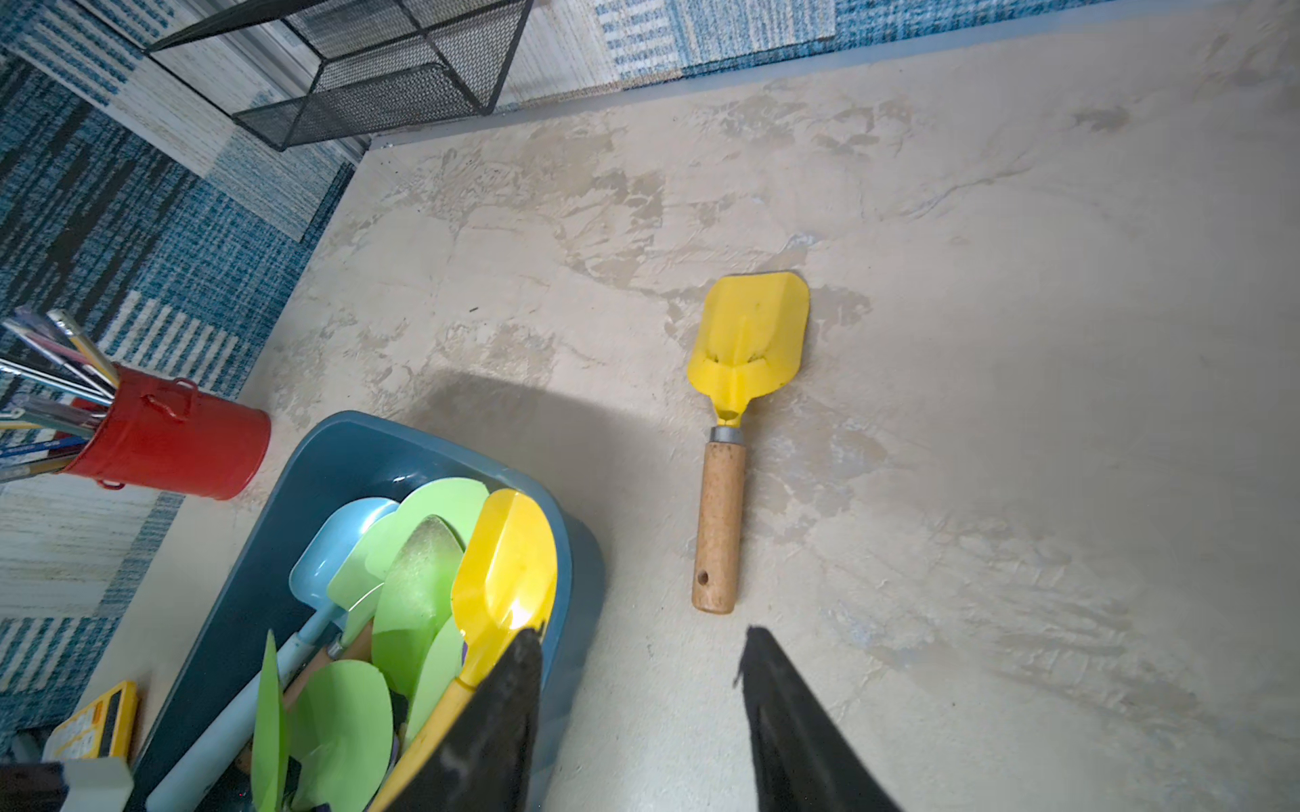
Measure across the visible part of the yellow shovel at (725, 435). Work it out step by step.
Actual size ≈ 16.0 cm
Edge pixels: (696, 546), (768, 273)
Size in pixels = sqrt((768 - 696)^2 + (546 - 273)^2) = 282 px
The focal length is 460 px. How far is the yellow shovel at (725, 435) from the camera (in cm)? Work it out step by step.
Depth = focal length * actual size / size in pixels = 460 * 16.0 / 282 = 26.1 cm
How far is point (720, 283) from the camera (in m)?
0.30
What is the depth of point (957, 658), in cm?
19.7
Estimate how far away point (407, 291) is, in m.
0.46
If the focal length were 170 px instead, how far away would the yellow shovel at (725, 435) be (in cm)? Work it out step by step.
Depth = focal length * actual size / size in pixels = 170 * 16.0 / 282 = 9.6 cm
